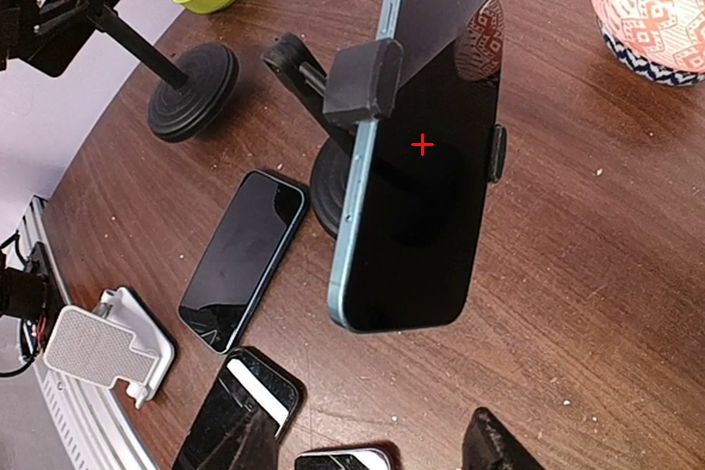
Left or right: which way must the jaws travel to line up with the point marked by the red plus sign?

Right

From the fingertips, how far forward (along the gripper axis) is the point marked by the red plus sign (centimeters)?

Approx. 6.5cm

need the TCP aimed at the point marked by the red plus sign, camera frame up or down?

Up

